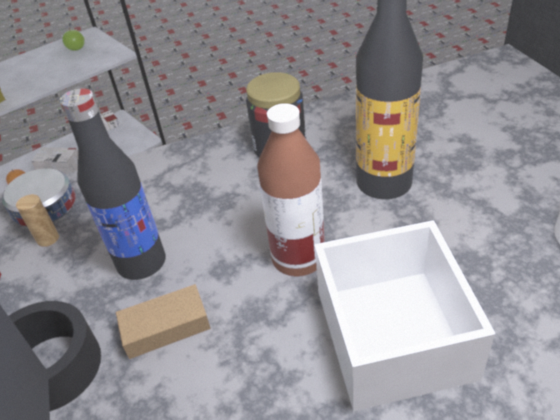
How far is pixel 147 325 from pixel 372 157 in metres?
0.328

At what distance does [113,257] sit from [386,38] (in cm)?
39.0

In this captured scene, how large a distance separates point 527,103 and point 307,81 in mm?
1941

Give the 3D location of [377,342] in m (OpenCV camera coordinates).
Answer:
(0.100, 0.136, 0.582)

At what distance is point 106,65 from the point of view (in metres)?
1.673

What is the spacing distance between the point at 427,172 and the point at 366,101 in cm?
17.4

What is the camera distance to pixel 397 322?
1.955 ft

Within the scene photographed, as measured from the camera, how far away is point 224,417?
21.37 inches

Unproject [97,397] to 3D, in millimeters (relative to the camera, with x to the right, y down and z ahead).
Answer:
(-180, 185, 573)

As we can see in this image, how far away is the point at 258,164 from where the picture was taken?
0.582m

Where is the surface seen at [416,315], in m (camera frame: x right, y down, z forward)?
(0.146, 0.113, 0.600)

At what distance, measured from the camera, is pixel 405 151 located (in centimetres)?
69.1

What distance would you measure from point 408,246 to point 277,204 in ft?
0.488

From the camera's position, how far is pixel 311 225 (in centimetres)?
61.0

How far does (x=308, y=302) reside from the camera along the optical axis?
63.0 centimetres

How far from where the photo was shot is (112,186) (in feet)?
1.920

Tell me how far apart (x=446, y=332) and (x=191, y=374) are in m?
0.265

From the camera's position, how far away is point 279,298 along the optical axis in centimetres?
63.9
